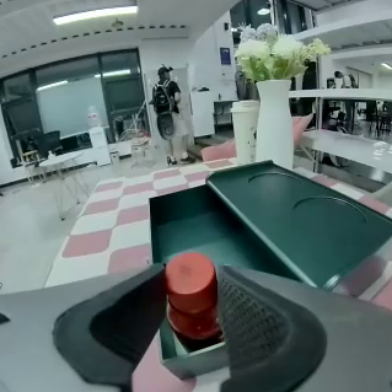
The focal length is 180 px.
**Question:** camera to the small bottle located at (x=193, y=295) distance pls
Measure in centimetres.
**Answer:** 10.5 cm.

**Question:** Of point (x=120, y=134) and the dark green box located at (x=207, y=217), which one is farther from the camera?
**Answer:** Point (x=120, y=134).

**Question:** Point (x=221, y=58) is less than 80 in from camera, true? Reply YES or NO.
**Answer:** NO.

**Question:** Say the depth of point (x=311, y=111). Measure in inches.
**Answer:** 79.6 in.

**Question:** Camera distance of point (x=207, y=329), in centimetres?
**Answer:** 11.6 cm.

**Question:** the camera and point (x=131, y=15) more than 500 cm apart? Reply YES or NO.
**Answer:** NO.

